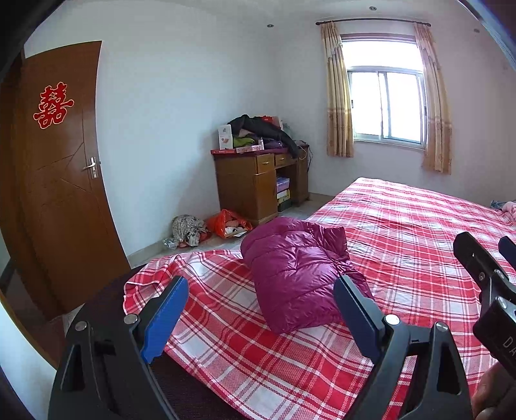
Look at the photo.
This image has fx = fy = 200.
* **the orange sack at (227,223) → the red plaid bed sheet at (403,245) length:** 5 feet.
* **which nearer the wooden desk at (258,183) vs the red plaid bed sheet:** The red plaid bed sheet.
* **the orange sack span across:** 1 foot.
